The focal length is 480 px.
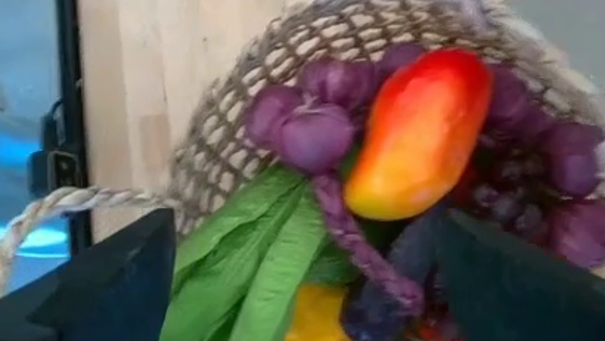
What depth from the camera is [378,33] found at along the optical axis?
1.106ft

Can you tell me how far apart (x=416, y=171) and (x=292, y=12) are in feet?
0.400

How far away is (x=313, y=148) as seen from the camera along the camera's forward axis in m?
0.282

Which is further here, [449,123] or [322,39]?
[322,39]

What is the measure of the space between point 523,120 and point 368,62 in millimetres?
112

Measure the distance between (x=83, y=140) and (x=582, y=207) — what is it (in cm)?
45.4

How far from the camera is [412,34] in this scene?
13.26 inches

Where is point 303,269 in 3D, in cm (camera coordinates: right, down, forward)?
(0.0, 5.8, 28.5)

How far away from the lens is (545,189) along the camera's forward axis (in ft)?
1.074

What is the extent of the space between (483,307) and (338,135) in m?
0.200

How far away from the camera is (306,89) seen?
30.8cm

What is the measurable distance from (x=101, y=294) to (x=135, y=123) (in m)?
0.455

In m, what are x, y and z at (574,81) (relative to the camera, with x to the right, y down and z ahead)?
(0.139, -0.046, 0.255)

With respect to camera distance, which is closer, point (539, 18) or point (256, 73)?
point (256, 73)

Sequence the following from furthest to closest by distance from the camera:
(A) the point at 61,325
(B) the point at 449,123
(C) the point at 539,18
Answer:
(C) the point at 539,18 > (B) the point at 449,123 > (A) the point at 61,325

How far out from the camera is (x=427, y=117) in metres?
0.281

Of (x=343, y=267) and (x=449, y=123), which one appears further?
(x=343, y=267)

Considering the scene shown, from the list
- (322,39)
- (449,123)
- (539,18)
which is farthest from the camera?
(539,18)

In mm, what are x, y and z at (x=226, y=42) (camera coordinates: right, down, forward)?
(-80, -135, 490)

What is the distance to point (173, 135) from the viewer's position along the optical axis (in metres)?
0.484

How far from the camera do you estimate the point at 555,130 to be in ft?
1.088

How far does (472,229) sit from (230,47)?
16.93 inches

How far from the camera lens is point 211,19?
0.496m
